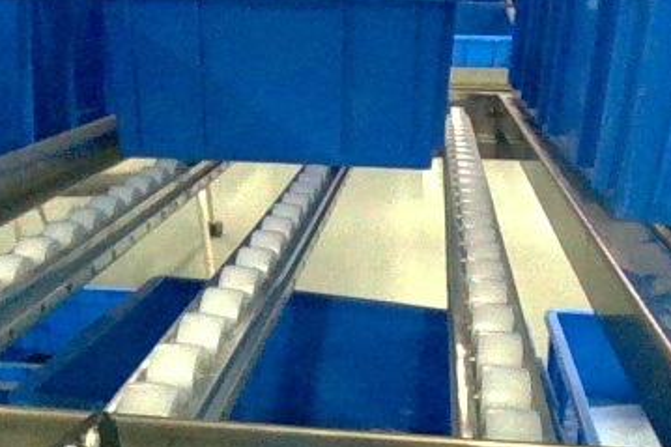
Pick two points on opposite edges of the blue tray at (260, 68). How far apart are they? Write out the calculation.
True span ~ 33.0 cm
Opposite edges: (108, 62), (448, 76)
Span in pixels = sqrt((448 - 108)**2 + (76 - 62)**2) = 340 px
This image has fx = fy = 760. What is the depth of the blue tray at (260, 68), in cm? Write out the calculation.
Distance from the camera = focal length * true span / span in pixels = 760 * 33.0 / 340 = 73.8 cm
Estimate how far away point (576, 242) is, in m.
0.513
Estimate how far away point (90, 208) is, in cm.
59.2
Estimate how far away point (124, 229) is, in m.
0.618
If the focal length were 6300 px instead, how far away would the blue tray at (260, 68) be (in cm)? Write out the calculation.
Distance from the camera = focal length * true span / span in pixels = 6300 * 33.0 / 340 = 611.5 cm
